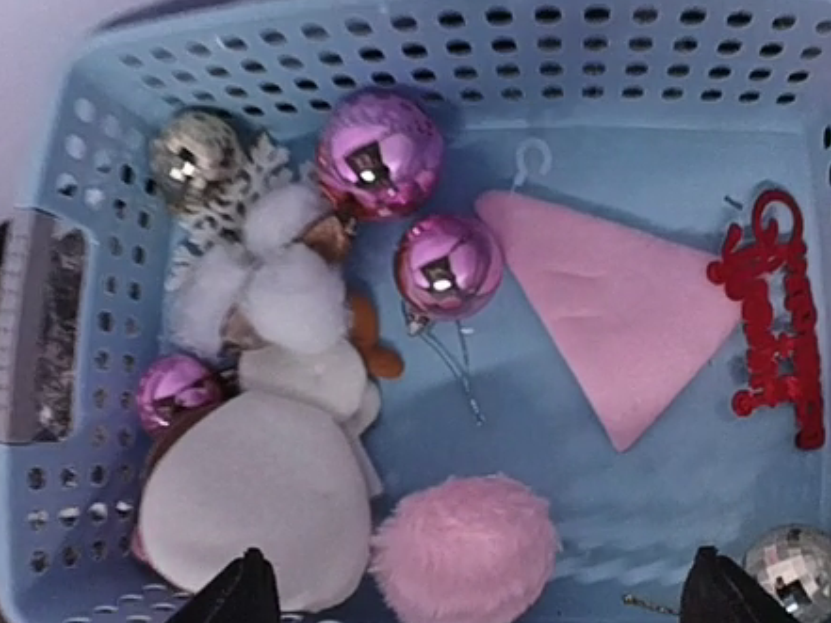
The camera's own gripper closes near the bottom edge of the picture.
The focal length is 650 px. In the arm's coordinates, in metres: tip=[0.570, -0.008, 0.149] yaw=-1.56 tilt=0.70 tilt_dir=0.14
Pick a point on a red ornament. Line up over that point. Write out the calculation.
Red ornament: pixel (782, 360)
Where the gripper would land: (516, 517)
Gap right in the picture ≈ 0.097 m
Gap up in the picture ≈ 0.047 m
Picture right, in the arm's axes = (cos(yaw), sin(yaw)) = (cos(-1.56), sin(-1.56)) = (0.011, -1.000)
Picture up, in the arm's axes = (-sin(yaw), cos(yaw)) = (1.000, 0.011)
Move = gap right × picture right + gap up × picture up = 0.097 × (0.011, -1.000) + 0.047 × (1.000, 0.011) = (0.048, -0.096) m
Target = tip + move = (0.570, -0.008) + (0.048, -0.096) = (0.618, -0.104) m
Length of the move = √(0.048² + (-0.096)²) = 0.107 m
Already lined up (within 0.02 m)? 0.107 ≥ 0.02, so no
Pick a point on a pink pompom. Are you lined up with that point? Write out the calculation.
Pink pompom: pixel (468, 544)
Where the gripper would land: (516, 517)
Gap right in the picture ≈ -0.014 m
Gap up in the picture ≈ -0.008 m
Picture right, in the arm's axes = (cos(yaw), sin(yaw)) = (cos(-1.56), sin(-1.56)) = (0.011, -1.000)
Picture up, in the arm's axes = (-sin(yaw), cos(yaw)) = (1.000, 0.011)
Move = gap right × picture right + gap up × picture up = -0.014 × (0.011, -1.000) + (-0.008) × (1.000, 0.011) = (-0.008, 0.014) m
Target = tip + move = (0.570, -0.008) + (-0.008, 0.014) = (0.562, 0.006) m
Length of the move = √((-0.008)² + 0.014²) = 0.016 m
Lined up (within 0.02 m)? 0.016 < 0.02, so yes
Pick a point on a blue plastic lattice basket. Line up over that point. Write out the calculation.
Blue plastic lattice basket: pixel (677, 93)
Where the gripper would land: (516, 517)
Gap right in the picture ≈ 0.062 m
Gap up in the picture ≈ 0.144 m
Picture right, in the arm's axes = (cos(yaw), sin(yaw)) = (cos(-1.56), sin(-1.56)) = (0.011, -1.000)
Picture up, in the arm's axes = (-sin(yaw), cos(yaw)) = (1.000, 0.011)
Move = gap right × picture right + gap up × picture up = 0.062 × (0.011, -1.000) + 0.144 × (1.000, 0.011) = (0.145, -0.060) m
Target = tip + move = (0.570, -0.008) + (0.145, -0.060) = (0.715, -0.068) m
Length of the move = √(0.145² + (-0.060)²) = 0.157 m
Already lined up (within 0.02 m)? 0.157 ≥ 0.02, so no
